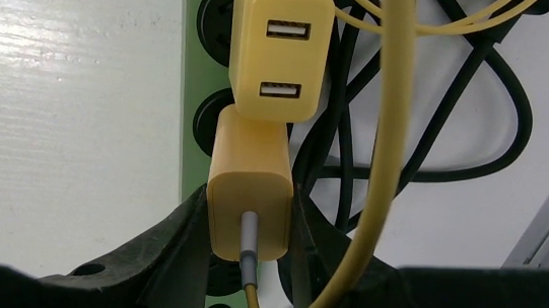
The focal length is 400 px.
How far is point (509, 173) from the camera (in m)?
0.270
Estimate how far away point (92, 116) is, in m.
0.192
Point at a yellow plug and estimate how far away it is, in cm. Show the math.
Pixel: (250, 194)
Edge pixels: (208, 182), (291, 182)
Span in the image = 291 - 208 = 83 px
Real span ≈ 2.7 cm
Distance = focal length · real span / span in the image = 400 · 2.7 / 83 = 13.0 cm
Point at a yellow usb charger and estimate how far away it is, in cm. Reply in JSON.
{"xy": [277, 57], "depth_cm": 11.4}
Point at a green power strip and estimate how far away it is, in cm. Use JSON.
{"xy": [199, 138], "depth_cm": 17.6}
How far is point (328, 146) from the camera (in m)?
0.195
